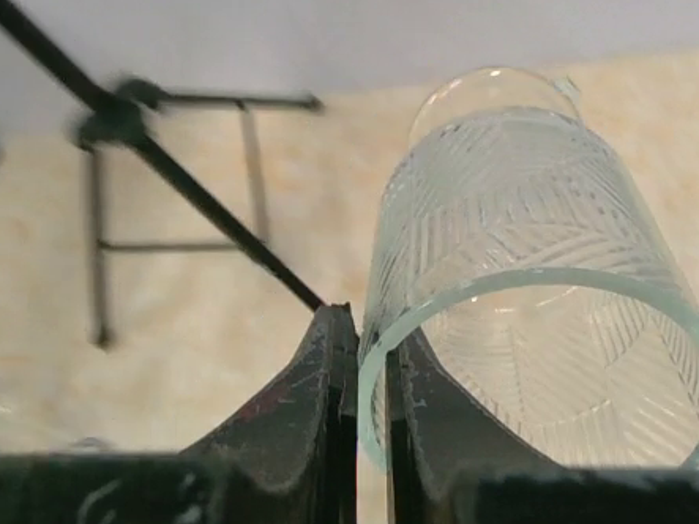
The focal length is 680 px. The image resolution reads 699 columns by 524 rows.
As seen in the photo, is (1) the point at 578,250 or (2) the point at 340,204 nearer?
(1) the point at 578,250

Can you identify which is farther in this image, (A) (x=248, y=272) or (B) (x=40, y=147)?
(B) (x=40, y=147)

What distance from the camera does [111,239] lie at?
0.830 metres

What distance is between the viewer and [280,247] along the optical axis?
0.738 meters

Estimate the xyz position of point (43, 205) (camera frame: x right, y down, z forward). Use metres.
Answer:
(-0.392, -0.073, 0.895)

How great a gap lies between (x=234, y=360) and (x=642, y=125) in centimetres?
46.9

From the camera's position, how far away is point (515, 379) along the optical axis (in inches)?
6.51

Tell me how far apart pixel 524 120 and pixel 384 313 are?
0.067m

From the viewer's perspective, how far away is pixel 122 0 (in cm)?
72.1

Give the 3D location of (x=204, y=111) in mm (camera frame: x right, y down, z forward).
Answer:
(-184, -192, 869)

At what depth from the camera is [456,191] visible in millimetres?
144

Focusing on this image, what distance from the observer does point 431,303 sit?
0.121 m

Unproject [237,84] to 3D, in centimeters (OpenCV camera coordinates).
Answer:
(-13.5, -21.5, 82.2)

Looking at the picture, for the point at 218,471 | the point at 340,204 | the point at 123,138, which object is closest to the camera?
the point at 218,471

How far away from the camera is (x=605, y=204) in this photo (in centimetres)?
13.5

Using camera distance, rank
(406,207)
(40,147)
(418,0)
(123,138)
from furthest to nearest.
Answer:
(40,147), (418,0), (123,138), (406,207)

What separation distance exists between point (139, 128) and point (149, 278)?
314mm

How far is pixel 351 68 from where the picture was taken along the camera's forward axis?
2.530 feet

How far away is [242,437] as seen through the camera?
0.261 feet

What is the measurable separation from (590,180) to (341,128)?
655mm

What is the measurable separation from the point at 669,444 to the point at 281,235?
0.620 metres

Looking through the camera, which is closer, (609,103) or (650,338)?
(650,338)

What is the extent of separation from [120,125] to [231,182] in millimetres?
306
